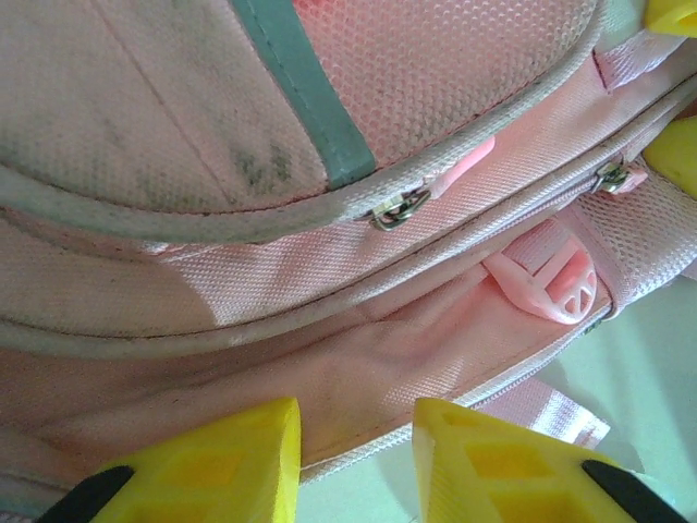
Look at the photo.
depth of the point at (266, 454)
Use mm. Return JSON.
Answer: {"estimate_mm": 68}
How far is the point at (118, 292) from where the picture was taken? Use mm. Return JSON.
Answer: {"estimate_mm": 77}
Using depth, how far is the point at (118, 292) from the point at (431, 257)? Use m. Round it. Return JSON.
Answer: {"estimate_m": 0.07}
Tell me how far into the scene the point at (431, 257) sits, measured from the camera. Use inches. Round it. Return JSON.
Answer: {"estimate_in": 4}
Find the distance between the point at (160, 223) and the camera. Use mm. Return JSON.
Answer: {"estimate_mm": 61}
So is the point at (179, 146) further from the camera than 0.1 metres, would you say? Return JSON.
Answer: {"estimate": false}
